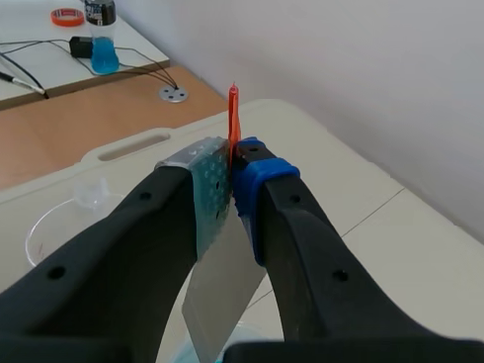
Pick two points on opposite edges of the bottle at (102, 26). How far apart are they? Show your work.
Real span: about 5.7 cm
Edges: (90, 28), (113, 26)
Span in the image = sqrt((113 - 90)^2 + (28 - 26)^2) = 23 px
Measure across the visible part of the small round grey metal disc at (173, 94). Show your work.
Real span: about 7.3 cm
Edges: (159, 94), (188, 94)
Span in the image = 188 - 159 = 29 px
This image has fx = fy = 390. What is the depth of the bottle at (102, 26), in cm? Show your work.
Distance from the camera = focal length * real span / span in the image = 390 * 5.7 / 23 = 96.7 cm
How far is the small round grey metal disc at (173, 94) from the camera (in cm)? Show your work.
Distance from the camera = focal length * real span / span in the image = 390 * 7.3 / 29 = 98.2 cm
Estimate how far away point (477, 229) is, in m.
0.656
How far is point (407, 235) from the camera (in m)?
0.492
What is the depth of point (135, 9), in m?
1.207
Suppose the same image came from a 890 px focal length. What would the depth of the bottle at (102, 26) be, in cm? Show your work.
Distance from the camera = focal length * real span / span in the image = 890 * 5.7 / 23 = 220.6 cm
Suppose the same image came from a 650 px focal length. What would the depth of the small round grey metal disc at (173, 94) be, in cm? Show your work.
Distance from the camera = focal length * real span / span in the image = 650 * 7.3 / 29 = 163.6 cm
